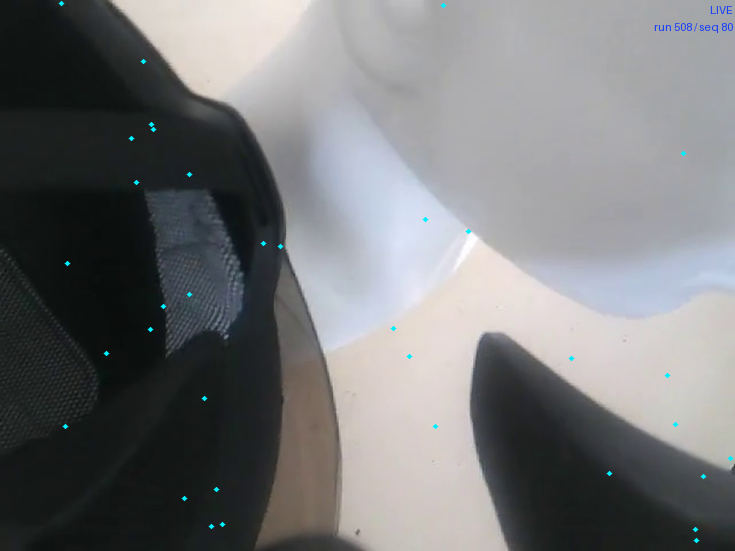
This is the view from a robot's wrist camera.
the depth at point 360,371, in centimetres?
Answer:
32.4cm
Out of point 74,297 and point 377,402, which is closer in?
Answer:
point 74,297
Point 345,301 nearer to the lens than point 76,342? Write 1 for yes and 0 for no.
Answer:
0
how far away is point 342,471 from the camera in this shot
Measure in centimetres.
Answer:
30.4cm
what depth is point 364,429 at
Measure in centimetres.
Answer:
31.4cm
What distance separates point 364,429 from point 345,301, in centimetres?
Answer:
7.2cm
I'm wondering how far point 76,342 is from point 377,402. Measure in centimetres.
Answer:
15.8cm
